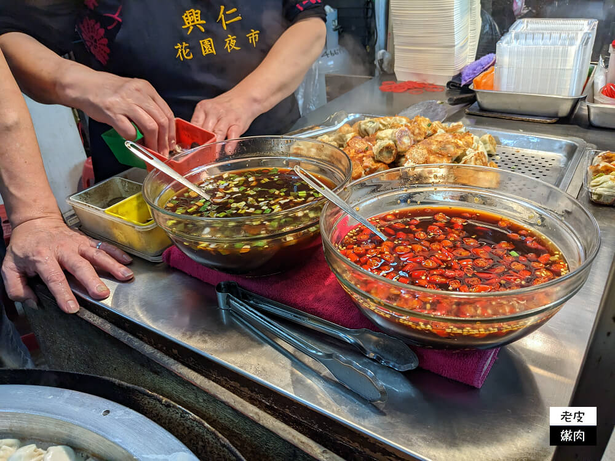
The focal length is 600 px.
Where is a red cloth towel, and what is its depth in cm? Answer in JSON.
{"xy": [337, 310], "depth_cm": 74.0}
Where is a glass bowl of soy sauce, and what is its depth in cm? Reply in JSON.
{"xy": [460, 252], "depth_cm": 69.1}
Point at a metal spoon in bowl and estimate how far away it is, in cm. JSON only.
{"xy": [335, 199], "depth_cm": 70.9}
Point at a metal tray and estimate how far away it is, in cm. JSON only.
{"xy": [508, 149], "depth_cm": 122.4}
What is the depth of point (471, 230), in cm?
73.7
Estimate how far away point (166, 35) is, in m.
1.27
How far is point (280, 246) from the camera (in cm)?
75.2
